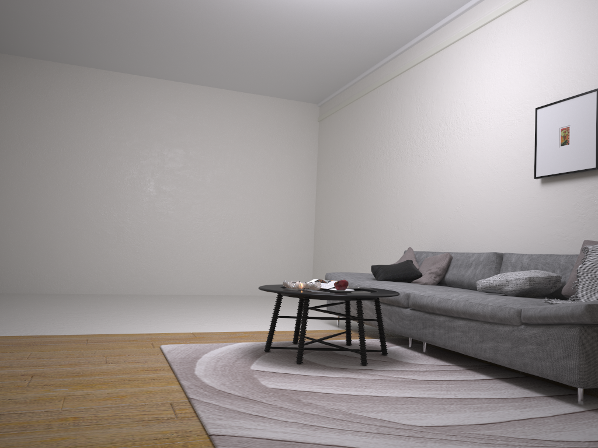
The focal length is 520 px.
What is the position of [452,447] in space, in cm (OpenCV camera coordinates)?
(47, 78, 182)

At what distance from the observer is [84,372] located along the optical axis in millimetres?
2724

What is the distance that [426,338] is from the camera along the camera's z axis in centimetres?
349

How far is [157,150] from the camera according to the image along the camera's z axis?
25.2 ft

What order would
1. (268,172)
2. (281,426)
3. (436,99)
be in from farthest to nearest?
(268,172) → (436,99) → (281,426)

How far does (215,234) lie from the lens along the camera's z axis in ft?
26.2

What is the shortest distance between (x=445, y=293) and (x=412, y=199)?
2472 millimetres

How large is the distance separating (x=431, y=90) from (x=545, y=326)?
3.66m

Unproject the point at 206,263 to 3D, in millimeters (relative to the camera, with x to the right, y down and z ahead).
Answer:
(-1729, 602, 7900)

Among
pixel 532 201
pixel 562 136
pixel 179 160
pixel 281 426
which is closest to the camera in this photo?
pixel 281 426

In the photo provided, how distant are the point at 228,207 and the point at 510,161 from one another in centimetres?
473

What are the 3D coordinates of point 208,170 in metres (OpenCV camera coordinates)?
(-1.72, -0.84, 7.97)

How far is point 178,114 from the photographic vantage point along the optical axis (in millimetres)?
7827

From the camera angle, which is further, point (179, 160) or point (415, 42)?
point (179, 160)

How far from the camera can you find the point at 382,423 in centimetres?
205

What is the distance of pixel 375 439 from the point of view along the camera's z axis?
1.87m

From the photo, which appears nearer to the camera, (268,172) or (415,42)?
(415,42)

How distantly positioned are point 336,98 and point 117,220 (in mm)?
3757

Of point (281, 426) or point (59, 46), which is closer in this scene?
point (281, 426)

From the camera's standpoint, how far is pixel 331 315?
230 inches

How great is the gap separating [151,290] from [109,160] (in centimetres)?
198

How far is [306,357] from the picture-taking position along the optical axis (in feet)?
10.8

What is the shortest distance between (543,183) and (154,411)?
11.0 ft
